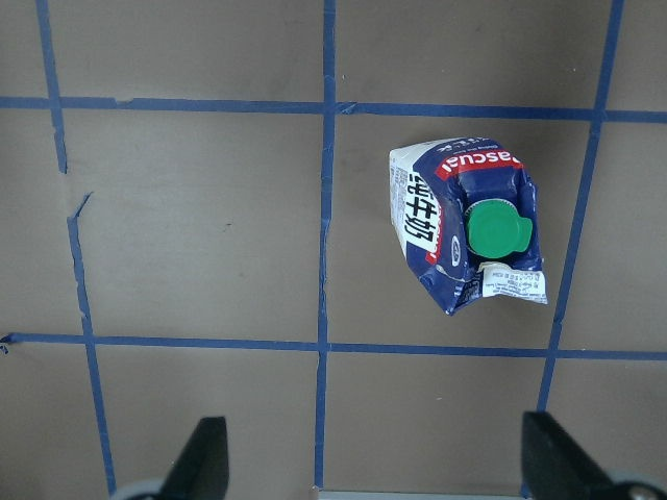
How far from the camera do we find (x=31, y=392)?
0.528 metres

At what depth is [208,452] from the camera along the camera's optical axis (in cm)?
12.5

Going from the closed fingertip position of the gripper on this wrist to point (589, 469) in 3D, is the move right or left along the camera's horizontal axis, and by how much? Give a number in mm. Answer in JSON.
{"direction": "right", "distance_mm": 47}

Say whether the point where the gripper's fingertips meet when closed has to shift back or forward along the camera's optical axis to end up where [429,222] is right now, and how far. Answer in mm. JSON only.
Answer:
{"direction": "forward", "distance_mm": 162}

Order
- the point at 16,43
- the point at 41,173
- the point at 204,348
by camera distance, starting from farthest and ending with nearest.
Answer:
the point at 204,348 > the point at 41,173 > the point at 16,43

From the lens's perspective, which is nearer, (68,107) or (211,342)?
(68,107)

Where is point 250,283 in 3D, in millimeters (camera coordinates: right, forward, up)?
(-84, 482, -34)

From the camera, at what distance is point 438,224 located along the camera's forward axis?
311mm

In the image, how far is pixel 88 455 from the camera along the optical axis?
555 millimetres

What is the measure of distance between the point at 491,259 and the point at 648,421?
1.310ft

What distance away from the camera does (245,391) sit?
522mm

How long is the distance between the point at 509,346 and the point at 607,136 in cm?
22.1

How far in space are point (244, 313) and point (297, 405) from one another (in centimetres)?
12.2

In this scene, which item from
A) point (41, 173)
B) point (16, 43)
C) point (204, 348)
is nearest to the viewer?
point (16, 43)

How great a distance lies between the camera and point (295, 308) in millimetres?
489

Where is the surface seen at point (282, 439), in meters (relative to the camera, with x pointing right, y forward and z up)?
(-0.059, 0.542, -0.211)

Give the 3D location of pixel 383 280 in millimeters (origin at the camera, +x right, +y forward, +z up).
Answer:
(47, 478, -30)

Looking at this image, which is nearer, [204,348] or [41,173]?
[41,173]

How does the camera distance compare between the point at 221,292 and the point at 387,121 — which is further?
the point at 221,292

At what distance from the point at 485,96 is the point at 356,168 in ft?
0.417

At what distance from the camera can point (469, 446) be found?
1.773ft

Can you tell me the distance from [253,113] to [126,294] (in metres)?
0.223

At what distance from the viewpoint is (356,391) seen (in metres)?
0.519

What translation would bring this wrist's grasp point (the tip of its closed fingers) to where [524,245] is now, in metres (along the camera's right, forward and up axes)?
(0.091, 0.105, 0.060)

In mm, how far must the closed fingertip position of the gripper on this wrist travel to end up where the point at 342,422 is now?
395

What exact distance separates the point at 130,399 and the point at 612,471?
1.793 feet

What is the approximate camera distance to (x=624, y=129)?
428 millimetres
